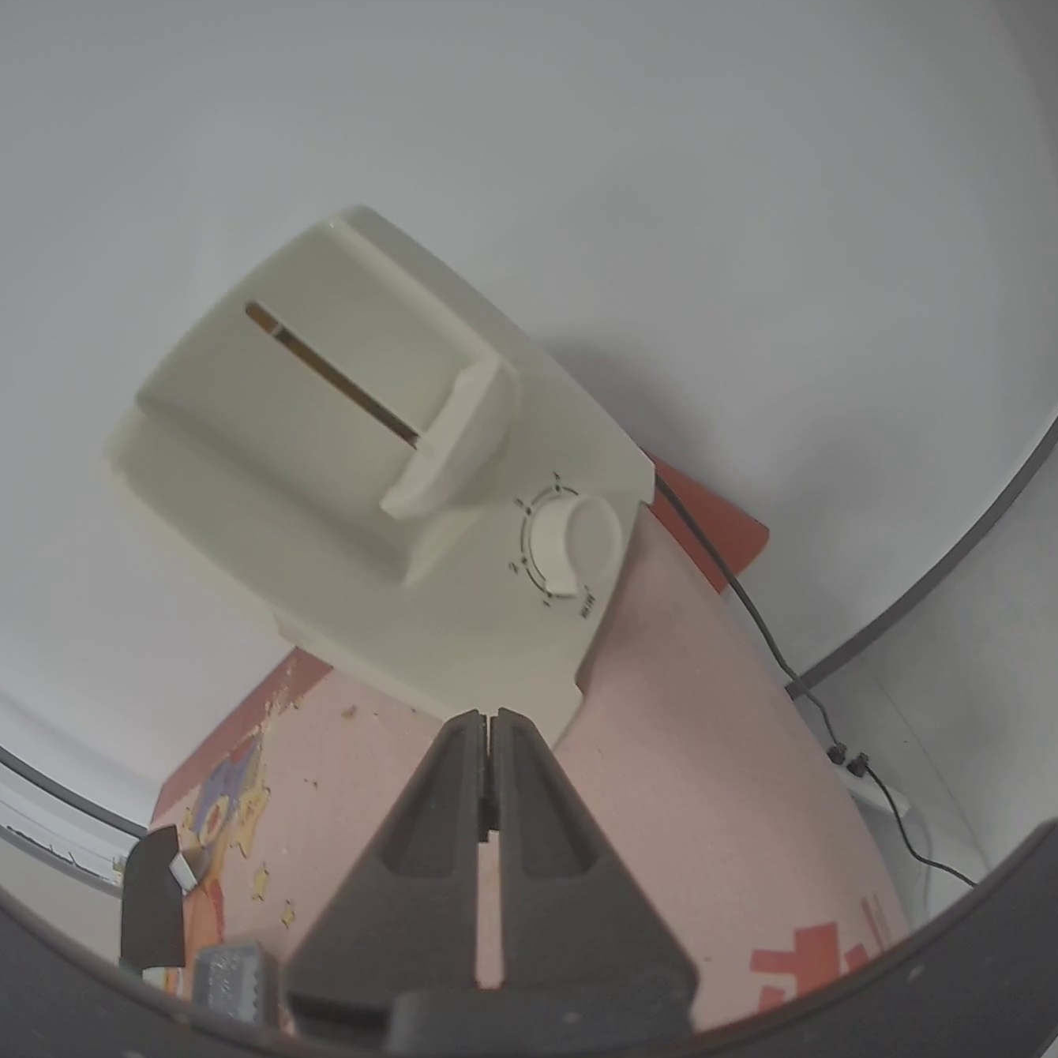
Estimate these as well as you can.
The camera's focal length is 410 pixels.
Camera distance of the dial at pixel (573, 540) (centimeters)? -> 11.9cm
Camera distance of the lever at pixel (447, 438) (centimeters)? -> 10.4cm
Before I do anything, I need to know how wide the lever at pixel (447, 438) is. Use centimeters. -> 1.9cm
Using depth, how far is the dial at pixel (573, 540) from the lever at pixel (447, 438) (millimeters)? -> 47mm
